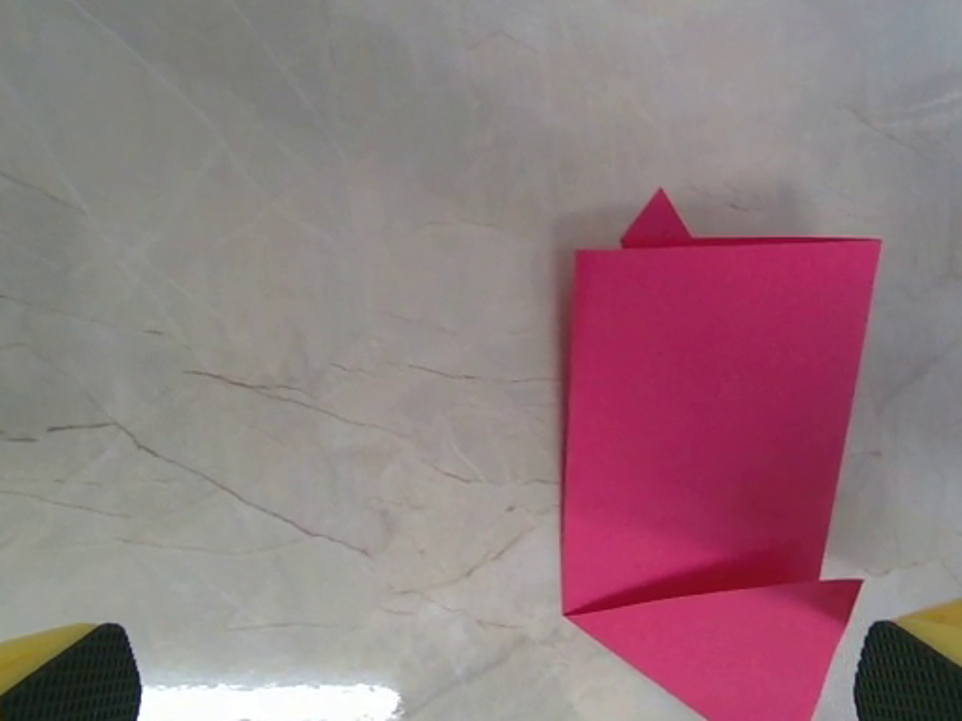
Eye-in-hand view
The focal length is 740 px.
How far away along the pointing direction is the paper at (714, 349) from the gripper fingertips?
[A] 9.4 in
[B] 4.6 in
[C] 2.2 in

B

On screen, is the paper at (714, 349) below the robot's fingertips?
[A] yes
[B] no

B

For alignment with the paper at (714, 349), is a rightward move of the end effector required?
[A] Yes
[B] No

A

